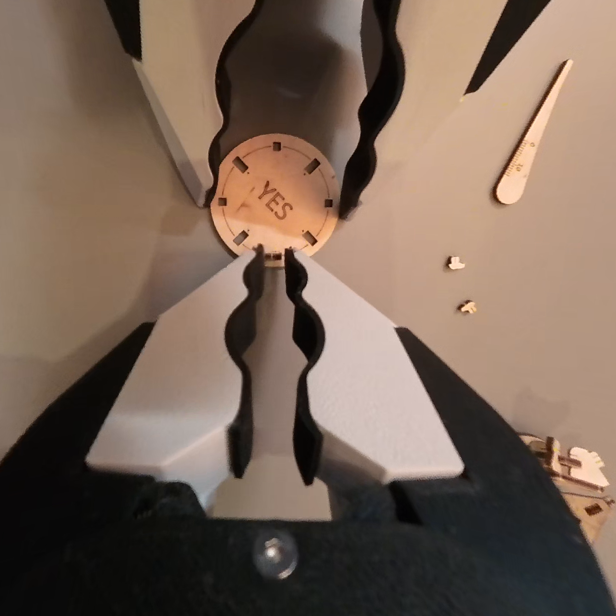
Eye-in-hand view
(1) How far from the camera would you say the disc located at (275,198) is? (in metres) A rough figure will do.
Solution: 0.15
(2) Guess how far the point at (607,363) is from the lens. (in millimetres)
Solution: 207
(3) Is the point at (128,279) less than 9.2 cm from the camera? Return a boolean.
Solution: false
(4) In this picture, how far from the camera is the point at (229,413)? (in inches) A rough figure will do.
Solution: 3
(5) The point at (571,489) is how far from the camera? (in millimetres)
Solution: 218
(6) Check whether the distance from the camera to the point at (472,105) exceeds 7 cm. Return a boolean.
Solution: true
